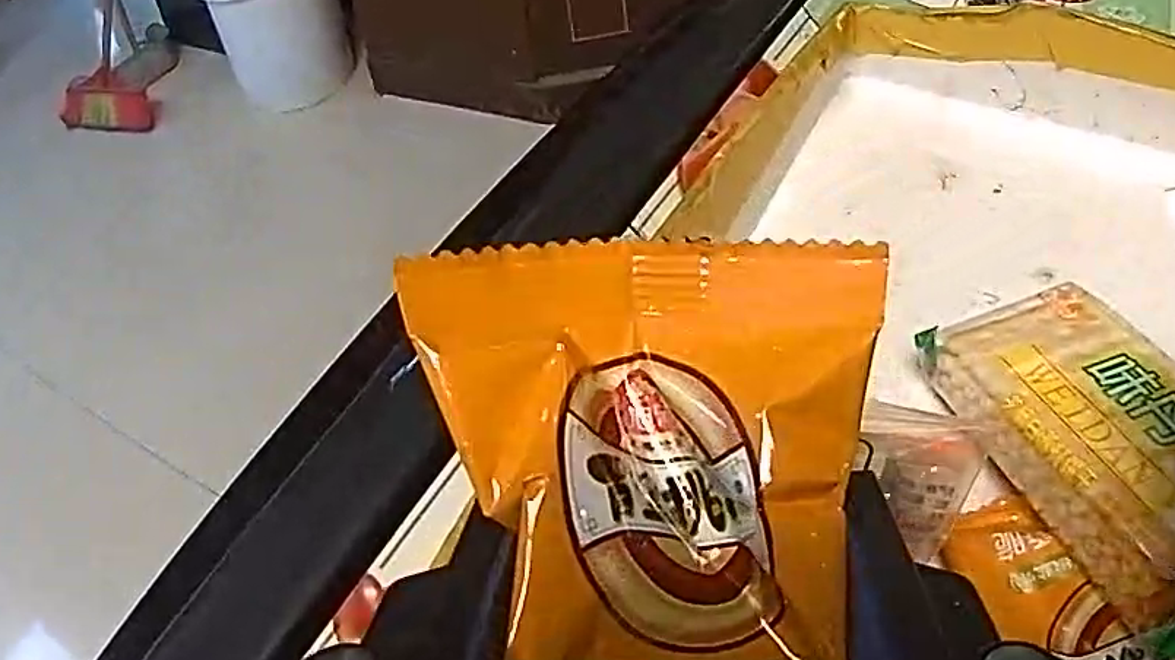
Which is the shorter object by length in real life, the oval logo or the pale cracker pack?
The oval logo.
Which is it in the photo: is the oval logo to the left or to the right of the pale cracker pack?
Left.
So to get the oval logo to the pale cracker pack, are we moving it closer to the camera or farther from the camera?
Farther.
